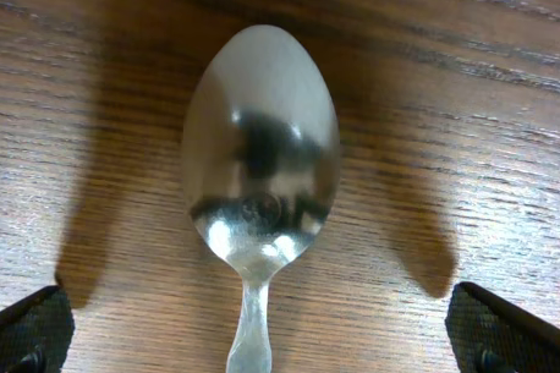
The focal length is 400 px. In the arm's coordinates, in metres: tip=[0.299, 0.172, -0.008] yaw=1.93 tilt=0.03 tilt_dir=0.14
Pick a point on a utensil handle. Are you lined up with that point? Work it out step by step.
Utensil handle: at (250, 363)
Going straight down, the gripper lands at: (259, 305)
Error right in the image ≈ -0.002 m
Error up in the image ≈ -0.008 m
Image right, in the arm's axes = (cos(yaw), sin(yaw)) = (cos(1.93), sin(1.93)) = (-0.352, 0.936)
Image up, in the arm's axes = (-sin(yaw), cos(yaw)) = (-0.936, -0.352)
Move = error right · image right + error up · image up = -0.002 · (-0.352, 0.936) + (-0.008) · (-0.936, -0.352) = (0.008, 0.001) m
Goal = tip + move = (0.299, 0.172) + (0.008, 0.001) = (0.307, 0.173) m
Length of the move = √(0.008² + 0.001²) = 0.008 m
Lined up (within 0.02 m)? 0.008 < 0.02, so yes
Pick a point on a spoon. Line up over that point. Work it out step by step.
Spoon: at (259, 131)
Going straight down, the gripper lands at: (259, 305)
Error right in the image ≈ 0.000 m
Error up in the image ≈ 0.048 m
Image right, in the arm's axes = (cos(yaw), sin(yaw)) = (cos(1.93), sin(1.93)) = (-0.352, 0.936)
Image up, in the arm's axes = (-sin(yaw), cos(yaw)) = (-0.936, -0.352)
Move = error right · image right + error up · image up = 0.000 · (-0.352, 0.936) + 0.048 · (-0.936, -0.352) = (-0.045, -0.017) m
Goal = tip + move = (0.299, 0.172) + (-0.045, -0.017) = (0.254, 0.155) m
Length of the move = √((-0.045)² + (-0.017)²) = 0.048 m
Already lined up (within 0.02 m)? 0.048 ≥ 0.02, so no
